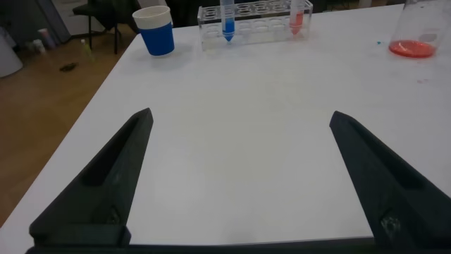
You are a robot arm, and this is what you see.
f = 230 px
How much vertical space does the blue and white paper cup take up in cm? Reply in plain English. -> The blue and white paper cup rises 9.1 cm from the work surface.
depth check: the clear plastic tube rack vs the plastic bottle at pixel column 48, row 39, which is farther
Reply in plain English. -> Of the clear plastic tube rack and the plastic bottle at pixel column 48, row 39, the one farther from the camera is the plastic bottle.
